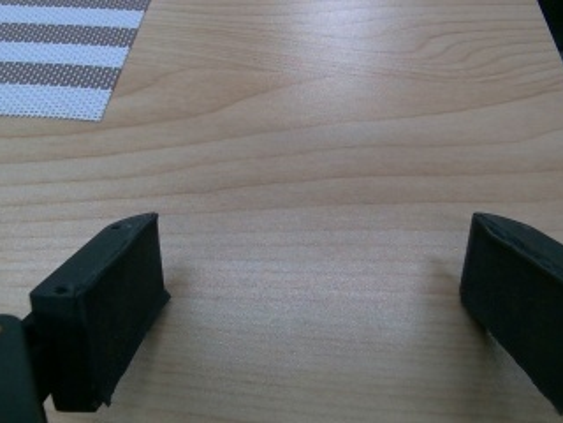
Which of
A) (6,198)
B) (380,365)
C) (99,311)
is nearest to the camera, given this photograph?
(99,311)

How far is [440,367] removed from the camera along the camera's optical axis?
9.3 centimetres

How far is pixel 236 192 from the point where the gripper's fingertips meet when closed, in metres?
0.026

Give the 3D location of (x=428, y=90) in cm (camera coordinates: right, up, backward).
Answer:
(5.3, 4.3, -13.7)

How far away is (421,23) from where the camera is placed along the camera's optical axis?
0.155 m

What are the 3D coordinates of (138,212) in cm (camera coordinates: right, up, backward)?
(-4.3, 0.0, -11.4)

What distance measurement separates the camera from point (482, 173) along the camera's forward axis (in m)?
0.120

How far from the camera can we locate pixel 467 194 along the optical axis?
0.117 metres

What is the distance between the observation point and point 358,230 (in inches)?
4.37

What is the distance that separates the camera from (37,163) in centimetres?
12.2

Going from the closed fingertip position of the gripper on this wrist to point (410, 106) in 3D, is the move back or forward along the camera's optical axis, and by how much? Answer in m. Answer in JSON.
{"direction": "forward", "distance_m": 0.021}

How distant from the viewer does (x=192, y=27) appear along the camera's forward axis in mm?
154

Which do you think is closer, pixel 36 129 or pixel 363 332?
pixel 363 332

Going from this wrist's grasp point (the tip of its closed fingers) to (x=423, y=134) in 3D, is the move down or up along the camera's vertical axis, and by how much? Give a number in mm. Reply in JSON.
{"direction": "up", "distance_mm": 32}

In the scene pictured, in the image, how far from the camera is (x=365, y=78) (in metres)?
0.140

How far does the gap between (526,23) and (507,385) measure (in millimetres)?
142

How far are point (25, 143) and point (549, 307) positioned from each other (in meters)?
0.149

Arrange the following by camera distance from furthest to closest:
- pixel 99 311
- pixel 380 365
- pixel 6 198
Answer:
pixel 6 198 → pixel 380 365 → pixel 99 311

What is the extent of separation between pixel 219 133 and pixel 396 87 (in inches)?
2.60

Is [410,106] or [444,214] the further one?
[410,106]

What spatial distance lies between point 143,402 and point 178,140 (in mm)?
78

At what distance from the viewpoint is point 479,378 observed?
0.303ft

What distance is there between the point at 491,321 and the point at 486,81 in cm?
9.8

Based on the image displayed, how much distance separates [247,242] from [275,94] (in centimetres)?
5.8

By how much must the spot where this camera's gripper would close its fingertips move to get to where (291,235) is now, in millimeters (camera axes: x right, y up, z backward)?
(-6, 0, 2)

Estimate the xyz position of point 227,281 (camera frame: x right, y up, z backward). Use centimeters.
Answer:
(-1.5, -1.9, -10.4)

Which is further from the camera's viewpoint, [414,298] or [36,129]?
[36,129]
